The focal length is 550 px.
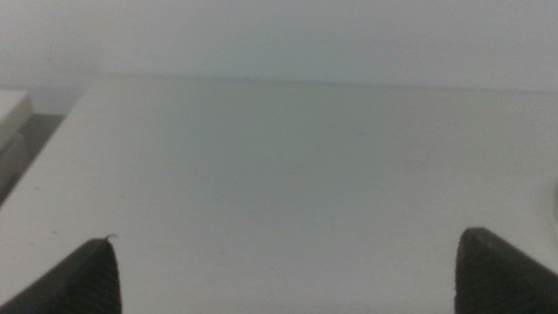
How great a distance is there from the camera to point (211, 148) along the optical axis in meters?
0.486

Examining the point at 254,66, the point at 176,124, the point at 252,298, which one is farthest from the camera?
the point at 254,66

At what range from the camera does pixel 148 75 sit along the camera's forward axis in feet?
2.040

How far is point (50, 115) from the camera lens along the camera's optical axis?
25.45 inches

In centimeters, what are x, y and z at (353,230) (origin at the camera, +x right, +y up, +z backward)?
(5.3, -5.2, -39.8)

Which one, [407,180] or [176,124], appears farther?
[176,124]

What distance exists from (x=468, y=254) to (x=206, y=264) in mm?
270

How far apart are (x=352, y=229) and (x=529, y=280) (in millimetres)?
309

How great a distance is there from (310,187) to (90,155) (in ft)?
0.624

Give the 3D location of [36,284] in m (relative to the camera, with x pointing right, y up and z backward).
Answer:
(-0.042, -0.022, -0.096)

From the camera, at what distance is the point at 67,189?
1.408 feet

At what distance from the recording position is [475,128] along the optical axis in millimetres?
538

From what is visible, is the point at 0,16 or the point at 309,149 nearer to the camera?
the point at 309,149

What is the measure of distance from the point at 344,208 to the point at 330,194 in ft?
0.062

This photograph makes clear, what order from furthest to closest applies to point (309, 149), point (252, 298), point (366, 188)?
point (309, 149) → point (366, 188) → point (252, 298)

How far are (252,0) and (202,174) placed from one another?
22.1 cm

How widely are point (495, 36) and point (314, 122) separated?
232 millimetres

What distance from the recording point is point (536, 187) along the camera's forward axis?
45.3cm

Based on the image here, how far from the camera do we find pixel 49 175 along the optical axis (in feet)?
1.459

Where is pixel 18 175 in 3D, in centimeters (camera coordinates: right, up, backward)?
(-25.7, -1.8, -54.7)

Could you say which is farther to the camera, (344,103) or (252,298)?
(344,103)

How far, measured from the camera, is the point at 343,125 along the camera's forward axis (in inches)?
20.88

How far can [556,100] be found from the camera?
599 millimetres
